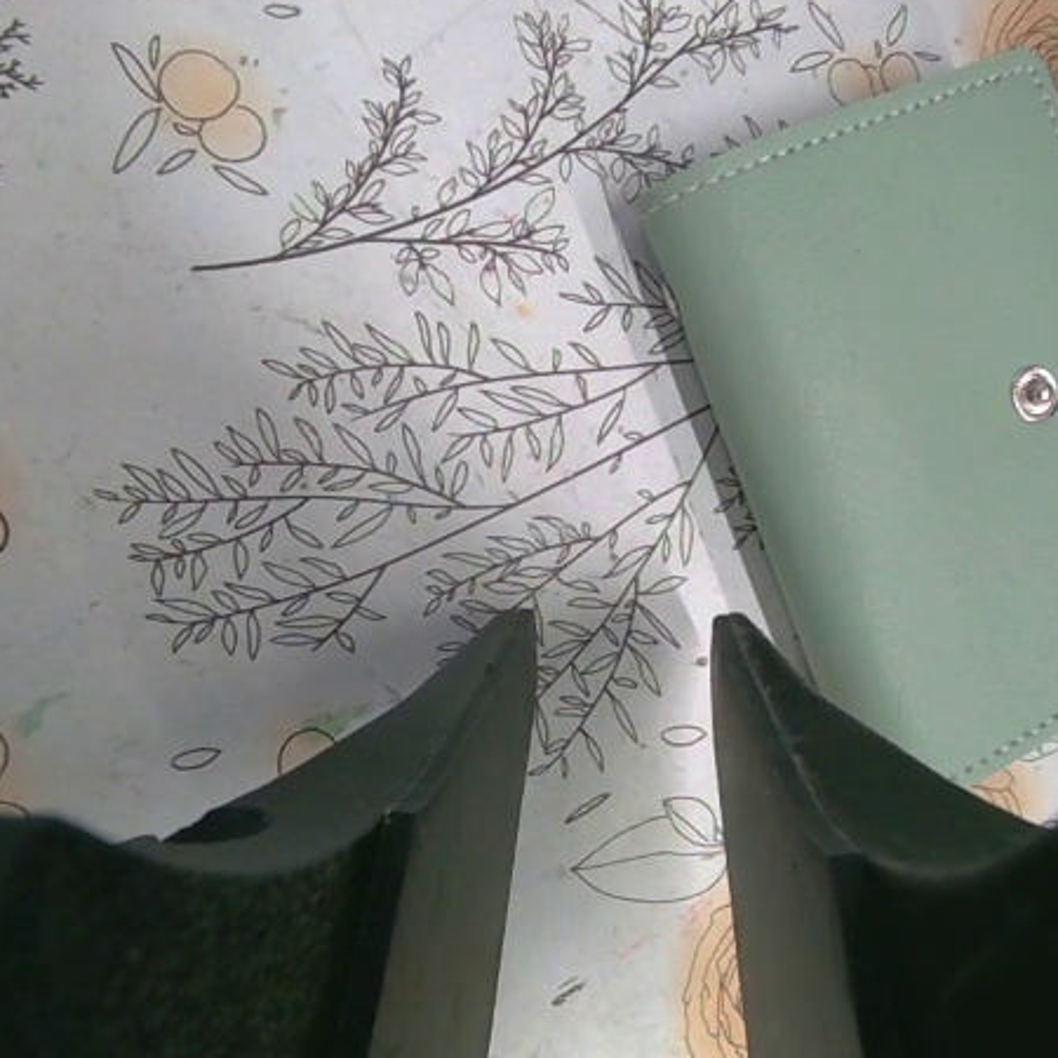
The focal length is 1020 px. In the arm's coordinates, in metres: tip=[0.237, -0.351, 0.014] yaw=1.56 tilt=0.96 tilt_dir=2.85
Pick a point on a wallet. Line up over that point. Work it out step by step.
Wallet: at (969, 476)
Spot straight below the gripper: (605, 627)
Gap right in the image ≈ 0.055 m
Gap up in the image ≈ 0.024 m
Image right, in the arm's axes = (cos(yaw), sin(yaw)) = (cos(1.56), sin(1.56)) = (0.011, 1.000)
Image up, in the arm's axes = (-sin(yaw), cos(yaw)) = (-1.000, 0.011)
Move = gap right × image right + gap up × image up = 0.055 × (0.011, 1.000) + 0.024 × (-1.000, 0.011) = (-0.023, 0.055) m
Target = tip + move = (0.237, -0.351) + (-0.023, 0.055) = (0.214, -0.296) m
Distance to move = √((-0.023)² + 0.055²) = 0.060 m
Lined up already (within 0.02 m)? 0.060 ≥ 0.02, so no
